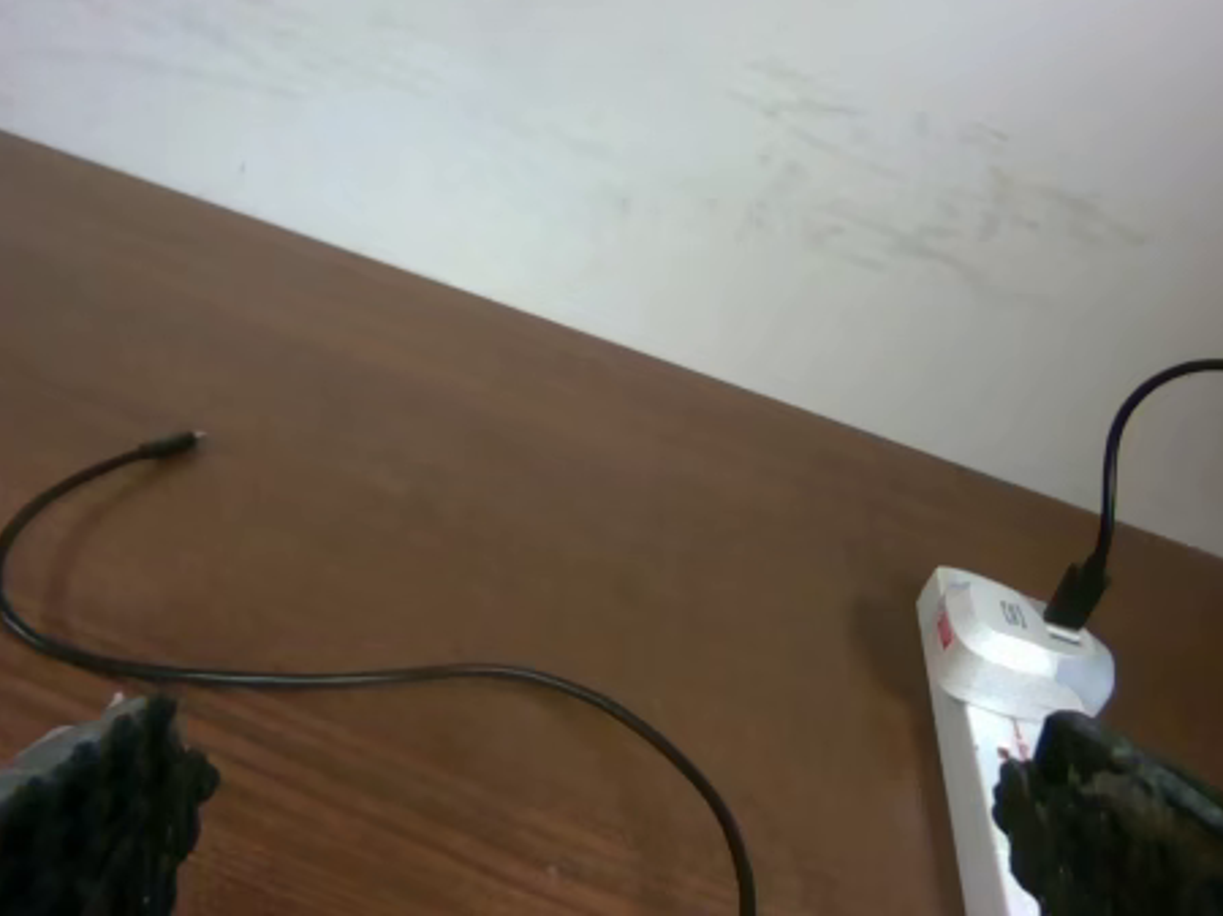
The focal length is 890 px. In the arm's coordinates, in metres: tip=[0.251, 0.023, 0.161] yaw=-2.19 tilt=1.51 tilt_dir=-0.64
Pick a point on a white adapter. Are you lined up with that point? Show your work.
White adapter: pixel (1017, 650)
Where the gripper would land if lowered vertically: below the picture
Error right in the picture ≈ 0.198 m
Error up in the picture ≈ 0.198 m
Picture right, in the arm's axes = (cos(yaw), sin(yaw)) = (cos(-2.19), sin(-2.19)) = (-0.580, -0.814)
Picture up, in the arm's axes = (-sin(yaw), cos(yaw)) = (0.814, -0.580)
Move = error right × picture right + error up × picture up = 0.198 × (-0.580, -0.814) + 0.198 × (0.814, -0.580) = (0.046, -0.276) m
Target = tip + move = (0.251, 0.023) + (0.046, -0.276) = (0.297, -0.253) m
Length of the move = √(0.046² + (-0.276)²) = 0.280 m
Lined up (within 0.02 m)? 0.280 ≥ 0.02, so no
